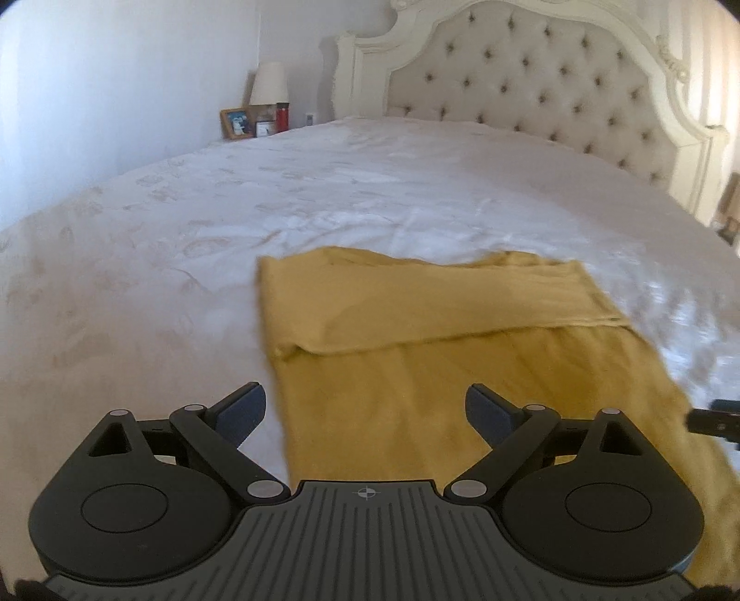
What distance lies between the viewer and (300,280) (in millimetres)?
329

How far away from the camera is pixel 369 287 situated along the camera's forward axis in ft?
1.100

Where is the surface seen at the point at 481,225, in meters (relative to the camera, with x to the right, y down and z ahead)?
(0.176, -0.134, 0.509)

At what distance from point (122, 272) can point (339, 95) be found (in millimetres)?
1330

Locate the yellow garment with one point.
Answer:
(416, 370)

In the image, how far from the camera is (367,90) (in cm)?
123.4

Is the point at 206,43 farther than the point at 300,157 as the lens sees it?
Yes

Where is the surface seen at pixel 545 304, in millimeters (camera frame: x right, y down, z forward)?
(191, -6, 339)

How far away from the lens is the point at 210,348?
247 mm

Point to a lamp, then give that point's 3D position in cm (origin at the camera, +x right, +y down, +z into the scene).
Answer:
(268, 83), at (-45.9, -103.3, 125.9)

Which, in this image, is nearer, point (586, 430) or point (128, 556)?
point (128, 556)

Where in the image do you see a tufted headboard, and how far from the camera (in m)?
(532, 79), 0.936 m

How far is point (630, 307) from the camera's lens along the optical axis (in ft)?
1.222

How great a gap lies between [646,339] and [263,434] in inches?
16.37

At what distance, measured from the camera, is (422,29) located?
100.4 centimetres

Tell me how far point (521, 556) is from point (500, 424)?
62 mm

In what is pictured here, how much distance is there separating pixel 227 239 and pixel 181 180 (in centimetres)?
28.4

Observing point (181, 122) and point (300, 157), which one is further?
point (181, 122)

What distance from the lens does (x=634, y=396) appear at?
0.774 feet

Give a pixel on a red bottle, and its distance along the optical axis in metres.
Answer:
(282, 116), 1.241 metres

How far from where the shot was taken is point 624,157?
90.0 cm

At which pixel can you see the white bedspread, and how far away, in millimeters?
(162, 254), 353 millimeters
